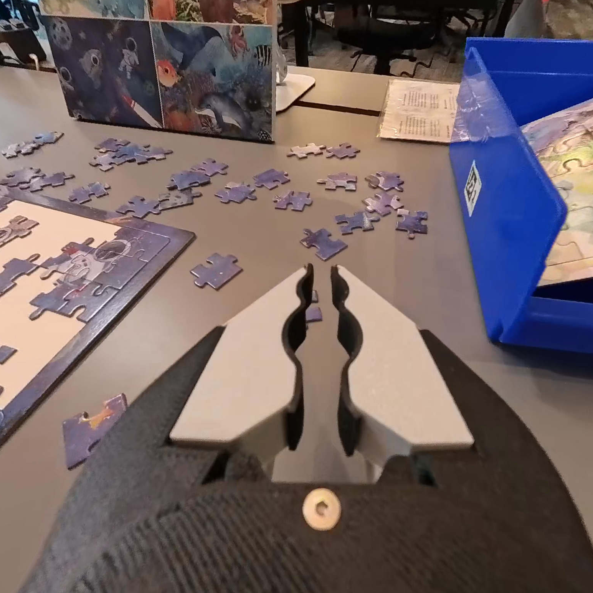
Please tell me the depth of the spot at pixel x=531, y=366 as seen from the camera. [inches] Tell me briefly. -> The camera is separated from the spot at pixel x=531, y=366 by 7.0in.
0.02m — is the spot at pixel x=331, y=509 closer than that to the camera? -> No
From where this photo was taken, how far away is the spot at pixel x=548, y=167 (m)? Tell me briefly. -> The spot at pixel x=548, y=167 is at a depth of 0.246m.
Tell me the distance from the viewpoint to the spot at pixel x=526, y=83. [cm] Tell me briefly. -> In camera coordinates, the spot at pixel x=526, y=83 has a depth of 28.7cm.
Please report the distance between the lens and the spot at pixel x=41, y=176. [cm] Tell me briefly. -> From where the picture was taken, the spot at pixel x=41, y=176 is about 36.5cm away.
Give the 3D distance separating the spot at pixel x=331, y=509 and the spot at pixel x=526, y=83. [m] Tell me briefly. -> The distance of the spot at pixel x=331, y=509 from the spot at pixel x=526, y=83 is about 0.408m.
